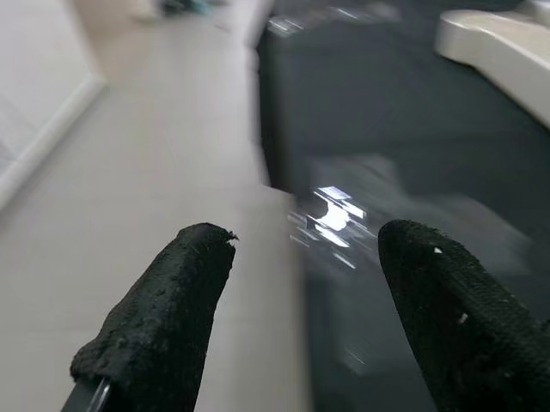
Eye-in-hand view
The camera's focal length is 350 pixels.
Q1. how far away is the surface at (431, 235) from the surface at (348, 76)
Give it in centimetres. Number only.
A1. 31.4

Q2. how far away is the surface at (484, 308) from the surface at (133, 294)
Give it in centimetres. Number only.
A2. 6.3

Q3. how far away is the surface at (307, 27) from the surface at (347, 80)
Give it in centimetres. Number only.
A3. 17.2

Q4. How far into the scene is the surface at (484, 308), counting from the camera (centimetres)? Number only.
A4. 6.1

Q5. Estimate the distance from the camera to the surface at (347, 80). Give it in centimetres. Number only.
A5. 35.2

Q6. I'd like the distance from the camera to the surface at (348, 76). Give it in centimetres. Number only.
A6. 35.8

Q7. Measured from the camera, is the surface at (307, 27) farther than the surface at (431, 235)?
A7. Yes.

